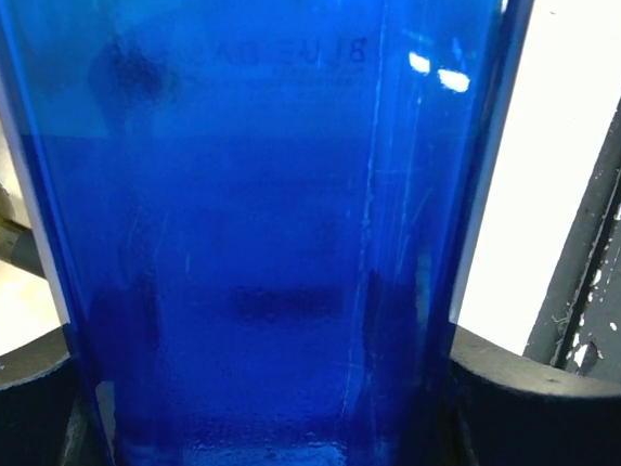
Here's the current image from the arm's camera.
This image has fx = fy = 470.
Looking through the camera, the spot at pixel (138, 114) is about 62 mm away.
Looking through the camera, the spot at pixel (556, 339) is about 390 mm away.
Looking through the camera, the spot at pixel (245, 160) is about 67 mm away.
Looking through the camera, the spot at pixel (140, 142) is about 64 mm away.
Looking through the camera, the spot at pixel (399, 277) is about 76 mm away.
Looking through the camera, the spot at pixel (591, 49) is about 470 mm away.
From the lens, the spot at pixel (336, 284) is about 76 mm away.
distance from the spot at pixel (140, 142) to the spot at pixel (245, 160) is roughly 15 mm
